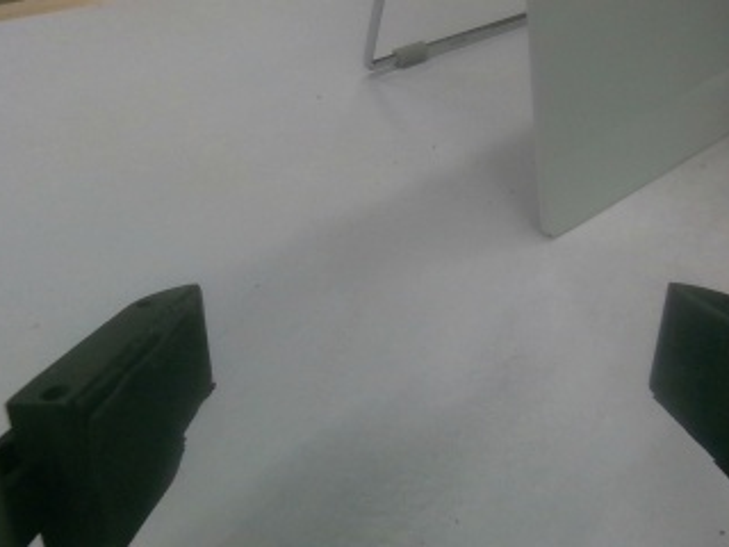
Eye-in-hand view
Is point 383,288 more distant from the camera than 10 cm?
yes
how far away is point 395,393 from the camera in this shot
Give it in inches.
About 5.6 in.
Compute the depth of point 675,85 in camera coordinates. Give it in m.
Somewhere near 0.190 m.
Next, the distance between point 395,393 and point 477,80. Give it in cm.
I'd say 19.5 cm.
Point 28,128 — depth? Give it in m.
0.241 m or so.
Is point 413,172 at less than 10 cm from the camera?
no
